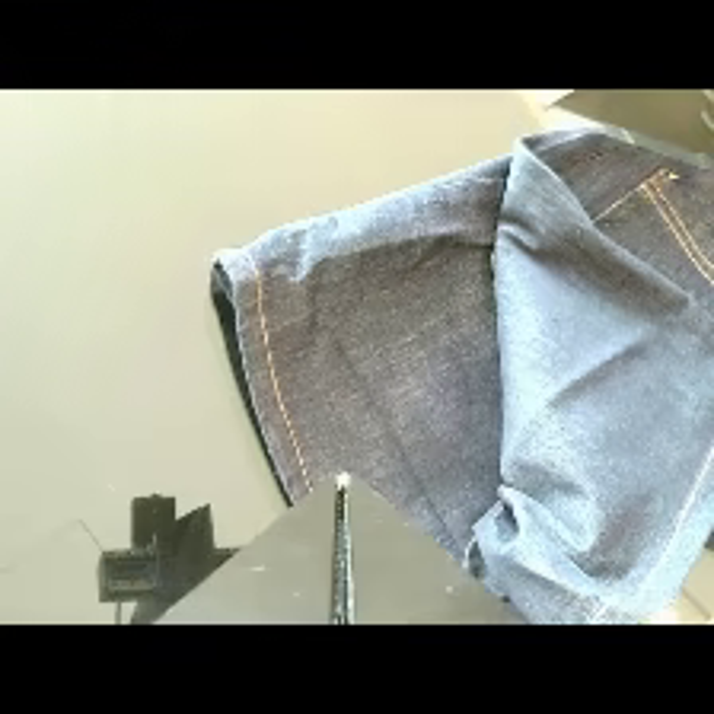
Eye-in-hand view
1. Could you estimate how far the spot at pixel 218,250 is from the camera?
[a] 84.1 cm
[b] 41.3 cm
[b] 41.3 cm
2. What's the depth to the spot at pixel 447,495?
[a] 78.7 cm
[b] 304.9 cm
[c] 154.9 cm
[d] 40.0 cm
[d] 40.0 cm
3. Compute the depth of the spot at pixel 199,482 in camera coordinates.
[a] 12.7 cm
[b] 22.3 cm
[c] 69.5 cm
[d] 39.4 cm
[d] 39.4 cm
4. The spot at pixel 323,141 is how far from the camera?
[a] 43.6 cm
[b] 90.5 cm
[a] 43.6 cm
